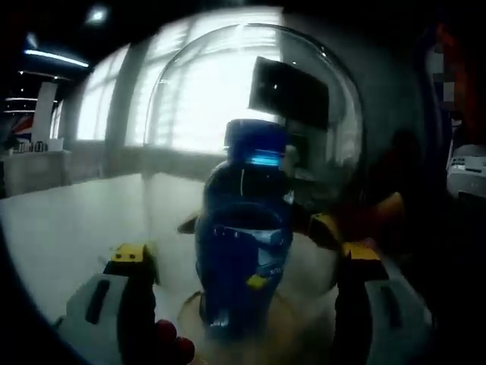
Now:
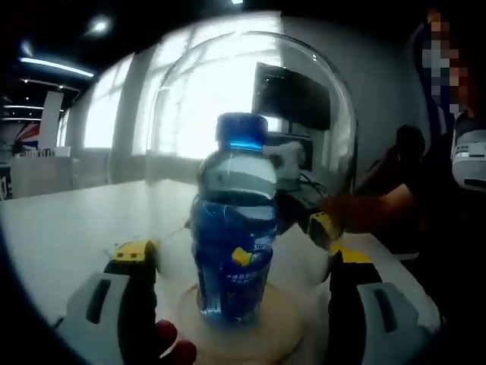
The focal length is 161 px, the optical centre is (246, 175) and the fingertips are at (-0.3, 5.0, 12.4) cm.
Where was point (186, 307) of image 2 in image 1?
[187, 318]
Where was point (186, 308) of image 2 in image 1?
[186, 319]
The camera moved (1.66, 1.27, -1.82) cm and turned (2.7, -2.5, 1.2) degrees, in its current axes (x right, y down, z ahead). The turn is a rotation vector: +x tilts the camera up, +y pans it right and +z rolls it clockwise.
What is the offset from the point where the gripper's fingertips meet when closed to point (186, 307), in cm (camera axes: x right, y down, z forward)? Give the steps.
Same point in image 1: (187, 318)
Lens distortion: too large to triangulate
Depth ≈ 14.3 cm
Right of the camera ≈ -7.7 cm
Down from the camera ≈ 16.9 cm
Offset = (right, down, depth) - fingertips = (-7.7, 16.9, 14.3) - (-0.3, 5.0, 12.4) = (-7.4, 11.9, 1.9) cm
Is that point where the fingertips would close? no
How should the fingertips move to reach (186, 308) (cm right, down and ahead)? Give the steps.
Same point in image 1: (186, 319)
Lens distortion: too large to triangulate
Depth ≈ 14.2 cm
Right of the camera ≈ -7.7 cm
Down from the camera ≈ 16.9 cm
Offset = (right, down, depth) - fingertips = (-7.7, 16.9, 14.2) - (-0.3, 5.0, 12.4) = (-7.4, 11.9, 1.8) cm
Is that point where the fingertips would close? no
